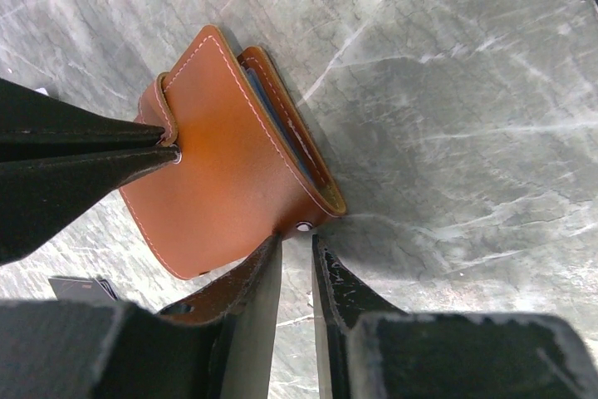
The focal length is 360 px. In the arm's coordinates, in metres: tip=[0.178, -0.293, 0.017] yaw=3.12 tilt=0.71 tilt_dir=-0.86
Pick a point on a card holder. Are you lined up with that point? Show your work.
Card holder: pixel (249, 187)
Going straight down, the gripper lands at: (305, 237)
Gap right in the image: about -0.018 m
Gap up in the image: about 0.024 m
Image right, in the arm's axes = (cos(yaw), sin(yaw)) = (cos(3.12), sin(3.12)) = (-1.000, 0.022)
Image up, in the arm's axes = (-sin(yaw), cos(yaw)) = (-0.022, -1.000)
Move = gap right * image right + gap up * image up = -0.018 * (-1.000, 0.022) + 0.024 * (-0.022, -1.000) = (0.017, -0.024) m
New position = tip + move = (0.178, -0.293) + (0.017, -0.024) = (0.195, -0.317) m
Length of the move = sqrt(0.017^2 + (-0.024)^2) = 0.029 m
Lined up (within 0.02 m)? 0.029 >= 0.02, so no
